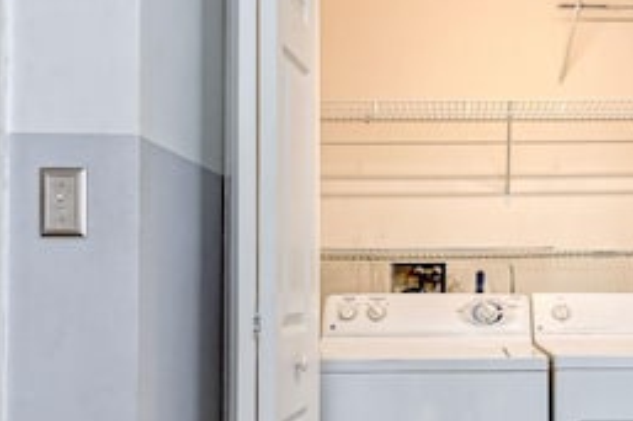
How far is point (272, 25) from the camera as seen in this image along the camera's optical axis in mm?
1827

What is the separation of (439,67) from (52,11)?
1.77 m

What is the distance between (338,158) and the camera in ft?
10.5

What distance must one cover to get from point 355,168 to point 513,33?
2.34 ft

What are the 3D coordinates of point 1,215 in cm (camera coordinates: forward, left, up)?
(159, 49, -1)

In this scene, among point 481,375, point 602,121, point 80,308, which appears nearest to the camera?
point 80,308

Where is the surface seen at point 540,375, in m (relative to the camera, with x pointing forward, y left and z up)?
(2.21, -0.55, -0.41)

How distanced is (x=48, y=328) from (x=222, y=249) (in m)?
0.67

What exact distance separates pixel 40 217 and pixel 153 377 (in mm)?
323

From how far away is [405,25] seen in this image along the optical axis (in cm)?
320

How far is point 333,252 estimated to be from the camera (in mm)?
3145

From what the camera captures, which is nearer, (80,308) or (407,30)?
(80,308)

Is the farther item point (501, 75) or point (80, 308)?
point (501, 75)

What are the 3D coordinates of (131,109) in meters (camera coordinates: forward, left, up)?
(1.59, 0.29, 0.16)

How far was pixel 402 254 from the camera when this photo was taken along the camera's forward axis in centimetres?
312

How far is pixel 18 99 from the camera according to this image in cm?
161

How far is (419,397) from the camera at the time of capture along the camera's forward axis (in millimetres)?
2236

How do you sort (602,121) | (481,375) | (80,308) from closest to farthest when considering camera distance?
(80,308) → (481,375) → (602,121)

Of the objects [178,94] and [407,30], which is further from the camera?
[407,30]

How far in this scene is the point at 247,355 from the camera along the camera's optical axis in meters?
1.79

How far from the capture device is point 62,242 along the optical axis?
5.21ft

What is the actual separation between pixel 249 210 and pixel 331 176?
138 cm

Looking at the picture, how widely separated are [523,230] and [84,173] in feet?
6.10
